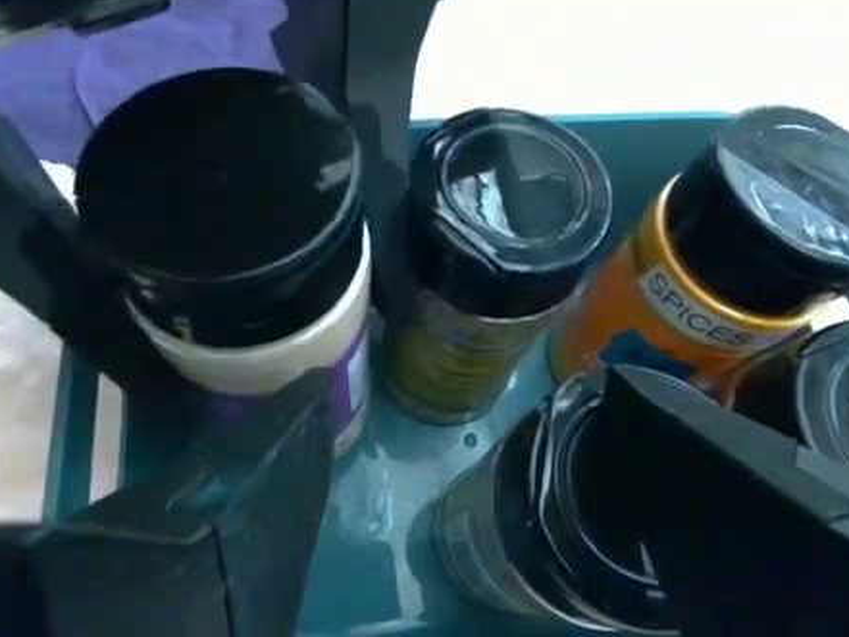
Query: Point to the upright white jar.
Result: (249, 260)
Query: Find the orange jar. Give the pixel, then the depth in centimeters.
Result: (742, 260), 13.5 cm
